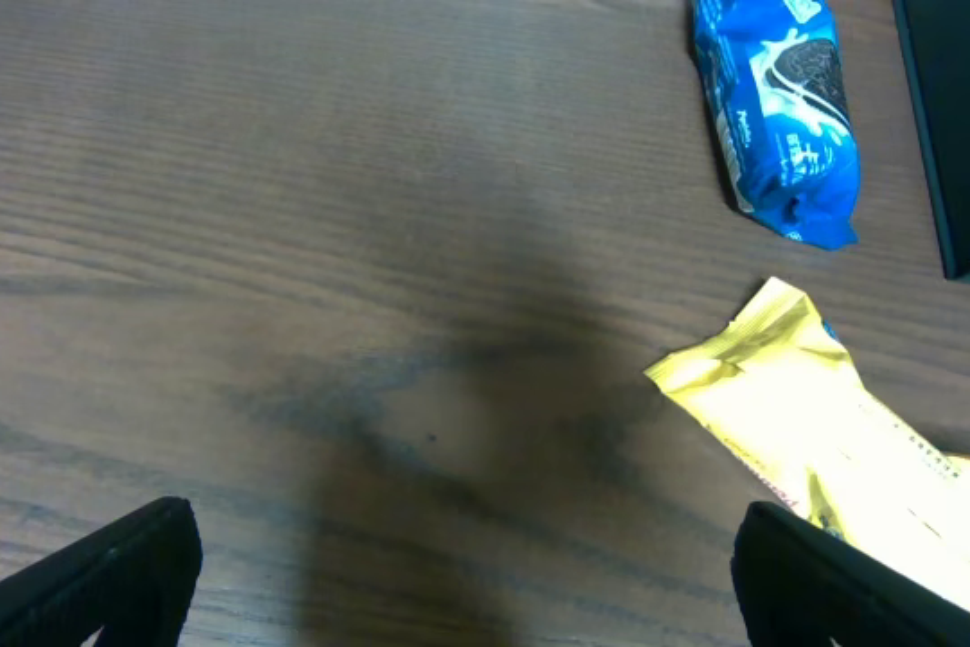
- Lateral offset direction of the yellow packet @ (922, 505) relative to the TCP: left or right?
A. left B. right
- B. right
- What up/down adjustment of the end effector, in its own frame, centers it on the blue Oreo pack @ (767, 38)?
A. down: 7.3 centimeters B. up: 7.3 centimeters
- B. up: 7.3 centimeters
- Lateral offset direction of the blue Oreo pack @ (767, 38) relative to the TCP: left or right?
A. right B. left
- A. right
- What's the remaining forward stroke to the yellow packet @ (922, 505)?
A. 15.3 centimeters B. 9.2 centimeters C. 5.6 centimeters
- C. 5.6 centimeters
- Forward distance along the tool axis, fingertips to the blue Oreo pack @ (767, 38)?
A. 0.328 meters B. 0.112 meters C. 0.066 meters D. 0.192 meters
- D. 0.192 meters
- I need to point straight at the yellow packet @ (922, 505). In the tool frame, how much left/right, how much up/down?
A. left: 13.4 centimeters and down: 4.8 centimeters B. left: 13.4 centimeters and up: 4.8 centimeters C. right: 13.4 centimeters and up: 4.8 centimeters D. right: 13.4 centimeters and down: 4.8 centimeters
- D. right: 13.4 centimeters and down: 4.8 centimeters
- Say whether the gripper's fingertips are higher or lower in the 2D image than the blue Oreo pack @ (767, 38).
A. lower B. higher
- A. lower
